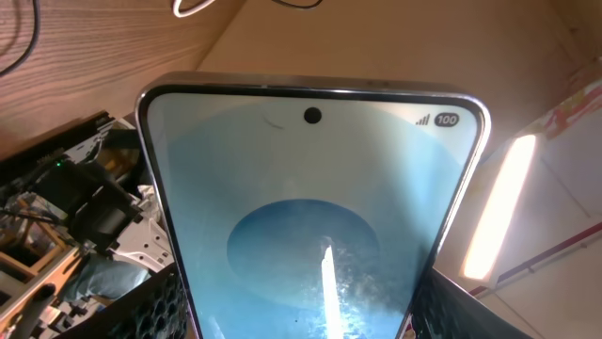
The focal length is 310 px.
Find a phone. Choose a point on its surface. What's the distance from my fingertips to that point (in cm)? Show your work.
Where the fingertips would meet: at (298, 278), depth ≈ 9.5 cm
Phone: at (312, 169), depth ≈ 6.7 cm
Ahead = object depth − fingertip depth = 6.7 − 9.5 = -2.8 cm
Right of the fingertips ≈ 0.3 cm
Down from the fingertips ≈ -3.4 cm
Total distance = √(ahead² + right² + down²) = √((-2.8)² + 0.3² + (-3.4)²) = 4.4 cm
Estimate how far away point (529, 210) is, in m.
2.321
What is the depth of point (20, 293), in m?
1.090
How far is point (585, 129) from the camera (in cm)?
217.5
